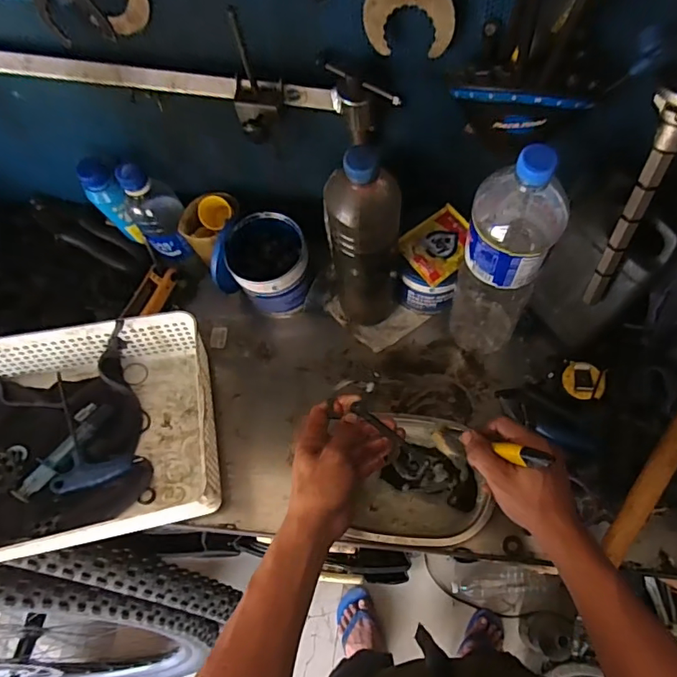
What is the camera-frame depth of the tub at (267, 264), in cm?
65.0
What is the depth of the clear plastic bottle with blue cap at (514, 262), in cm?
54.0
